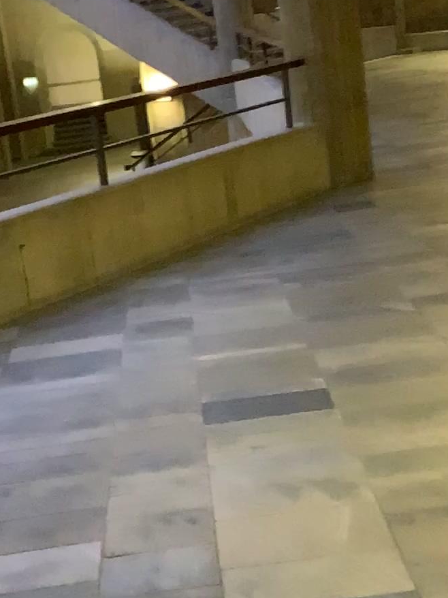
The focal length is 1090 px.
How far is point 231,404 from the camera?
3.80 metres

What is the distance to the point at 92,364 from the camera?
4419 millimetres

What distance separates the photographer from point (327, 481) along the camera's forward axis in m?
3.14

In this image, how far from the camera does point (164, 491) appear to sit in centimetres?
320

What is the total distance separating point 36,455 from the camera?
3.56m

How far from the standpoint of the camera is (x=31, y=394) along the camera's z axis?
4151 millimetres

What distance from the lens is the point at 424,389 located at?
3.73 meters

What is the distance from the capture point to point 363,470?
318 cm

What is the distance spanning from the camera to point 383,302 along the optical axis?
187 inches
